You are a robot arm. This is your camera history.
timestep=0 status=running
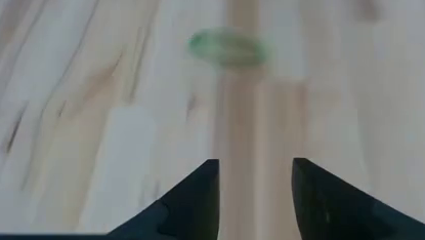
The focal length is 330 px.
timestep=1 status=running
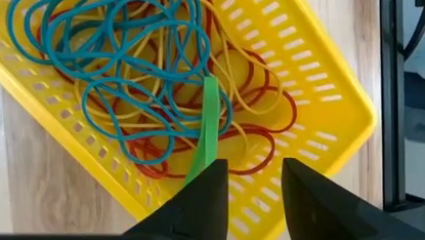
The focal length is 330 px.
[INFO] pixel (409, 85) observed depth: 23.7 in
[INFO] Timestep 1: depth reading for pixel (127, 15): 6.3 in
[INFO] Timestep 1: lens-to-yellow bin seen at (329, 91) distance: 6.5 in
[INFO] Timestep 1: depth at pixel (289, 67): 6.9 in
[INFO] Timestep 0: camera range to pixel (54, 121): 11.8 in
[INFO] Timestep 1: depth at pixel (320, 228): 2.9 in
